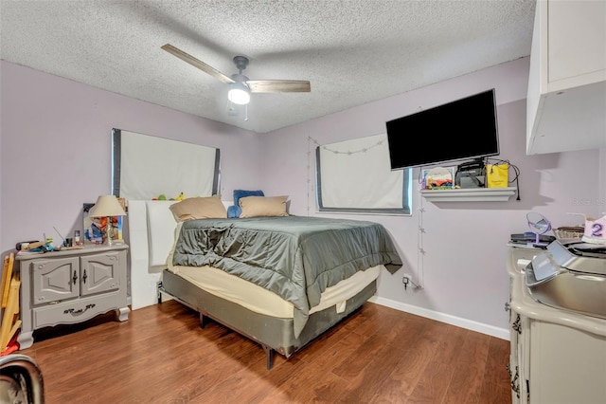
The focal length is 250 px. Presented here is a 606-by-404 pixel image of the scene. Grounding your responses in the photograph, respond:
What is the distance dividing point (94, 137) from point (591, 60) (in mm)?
3825

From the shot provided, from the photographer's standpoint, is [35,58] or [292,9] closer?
[292,9]

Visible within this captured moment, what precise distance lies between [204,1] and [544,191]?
291 centimetres

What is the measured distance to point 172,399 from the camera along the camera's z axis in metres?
1.52

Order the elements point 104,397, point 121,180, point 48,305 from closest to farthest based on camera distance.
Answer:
point 104,397, point 48,305, point 121,180

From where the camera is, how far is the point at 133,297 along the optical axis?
2865 millimetres

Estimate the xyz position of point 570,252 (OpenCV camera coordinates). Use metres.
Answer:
(0.91, 0.17, 0.85)

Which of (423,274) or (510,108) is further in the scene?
(423,274)

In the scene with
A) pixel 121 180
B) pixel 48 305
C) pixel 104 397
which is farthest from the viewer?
pixel 121 180

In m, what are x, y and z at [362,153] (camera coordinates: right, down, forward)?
(0.75, -0.62, 3.17)

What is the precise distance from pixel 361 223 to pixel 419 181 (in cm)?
78

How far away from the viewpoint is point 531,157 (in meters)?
2.12

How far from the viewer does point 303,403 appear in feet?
4.94

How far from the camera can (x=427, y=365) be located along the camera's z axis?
73.4 inches

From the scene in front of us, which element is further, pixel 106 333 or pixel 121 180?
pixel 121 180

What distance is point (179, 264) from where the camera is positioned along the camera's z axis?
8.96 feet

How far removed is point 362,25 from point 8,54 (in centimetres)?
300

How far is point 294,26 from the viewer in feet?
5.91

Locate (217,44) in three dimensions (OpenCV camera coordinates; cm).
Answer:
(-69, -127, 200)

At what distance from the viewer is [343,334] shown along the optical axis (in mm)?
2318

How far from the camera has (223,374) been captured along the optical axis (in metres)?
1.76

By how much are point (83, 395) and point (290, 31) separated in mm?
2792

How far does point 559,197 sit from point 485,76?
125 centimetres
